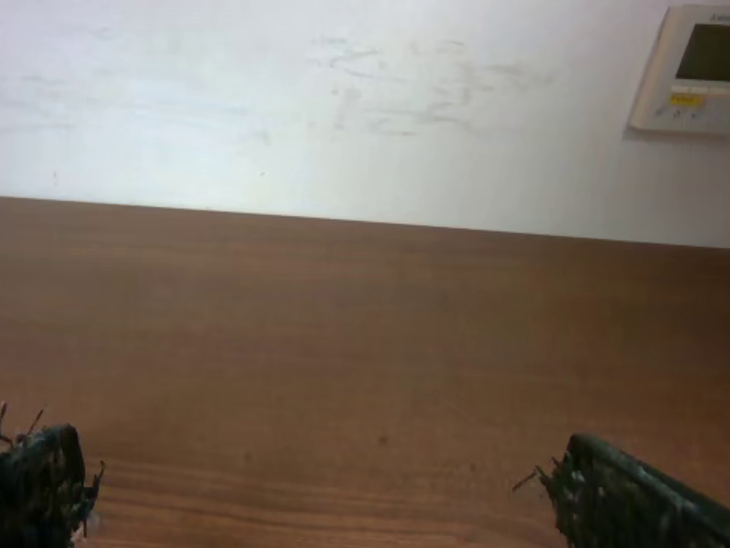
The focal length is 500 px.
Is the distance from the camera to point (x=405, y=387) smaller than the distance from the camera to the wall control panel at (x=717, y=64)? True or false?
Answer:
true
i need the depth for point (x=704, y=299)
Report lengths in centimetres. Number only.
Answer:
54
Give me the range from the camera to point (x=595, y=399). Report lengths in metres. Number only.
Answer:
0.38
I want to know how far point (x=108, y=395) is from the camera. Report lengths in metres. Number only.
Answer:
0.32
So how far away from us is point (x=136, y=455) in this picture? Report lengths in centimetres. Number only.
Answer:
29
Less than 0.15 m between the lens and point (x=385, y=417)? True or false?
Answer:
false
